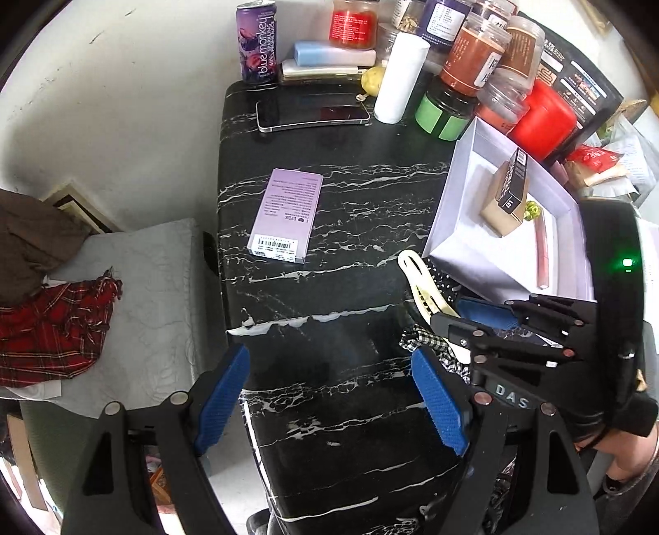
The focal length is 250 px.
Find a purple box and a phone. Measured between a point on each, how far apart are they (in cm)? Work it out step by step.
Purple box: at (286, 214), depth ≈ 21.3 cm
Phone: at (313, 115), depth ≈ 27.1 cm
Difference in the image plane ≈ 15.1 cm
Depth difference = 27.1 − 21.3 = 5.8 cm
Distance = √(difference in the image plane² + depth difference²) = √(15.1² + 5.8²) = 16.2 cm
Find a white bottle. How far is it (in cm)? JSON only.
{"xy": [400, 78], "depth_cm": 21.6}
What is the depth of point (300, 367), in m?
0.19
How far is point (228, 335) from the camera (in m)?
0.20
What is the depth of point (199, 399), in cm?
7.1
